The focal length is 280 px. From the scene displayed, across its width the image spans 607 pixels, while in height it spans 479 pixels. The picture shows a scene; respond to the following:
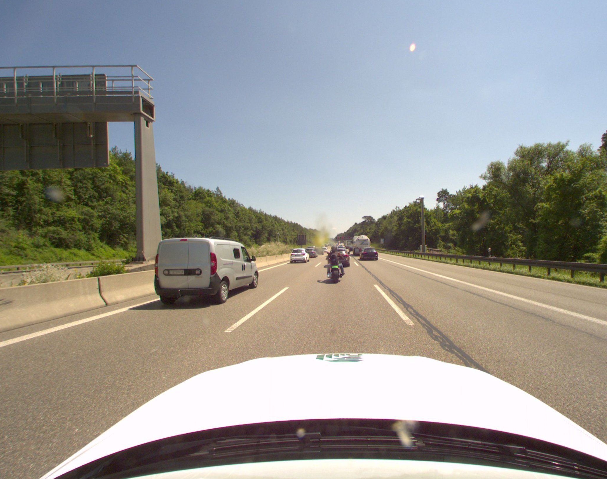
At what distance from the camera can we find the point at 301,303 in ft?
25.8

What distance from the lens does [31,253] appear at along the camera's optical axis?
112 ft

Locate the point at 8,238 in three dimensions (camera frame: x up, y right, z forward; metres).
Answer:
(0.02, -31.37, 34.64)

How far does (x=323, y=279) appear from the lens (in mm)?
13737

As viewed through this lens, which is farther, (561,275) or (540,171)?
(540,171)

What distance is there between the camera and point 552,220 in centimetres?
2218

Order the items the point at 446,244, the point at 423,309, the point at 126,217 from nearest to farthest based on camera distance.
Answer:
1. the point at 423,309
2. the point at 126,217
3. the point at 446,244

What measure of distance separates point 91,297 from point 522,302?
1144 cm

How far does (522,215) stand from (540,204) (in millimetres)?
6576

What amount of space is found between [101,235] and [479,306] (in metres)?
51.2

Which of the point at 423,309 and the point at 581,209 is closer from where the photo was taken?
the point at 423,309

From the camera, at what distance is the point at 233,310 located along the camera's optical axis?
7237mm

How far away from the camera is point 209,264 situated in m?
7.69

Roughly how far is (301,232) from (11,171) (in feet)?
147

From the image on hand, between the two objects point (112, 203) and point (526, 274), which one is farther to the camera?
point (112, 203)

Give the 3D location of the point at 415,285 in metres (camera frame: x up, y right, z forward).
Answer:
(-1.74, 4.33, 10.46)

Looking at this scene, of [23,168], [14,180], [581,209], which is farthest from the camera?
[14,180]

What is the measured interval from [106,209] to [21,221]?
865 cm

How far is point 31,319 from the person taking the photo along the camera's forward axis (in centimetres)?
668

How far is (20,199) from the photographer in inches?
1411

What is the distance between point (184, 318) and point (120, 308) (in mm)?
2600

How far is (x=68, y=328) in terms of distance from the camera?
6261 mm

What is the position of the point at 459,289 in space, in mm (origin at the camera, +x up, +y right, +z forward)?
(-1701, 5431, 9229)
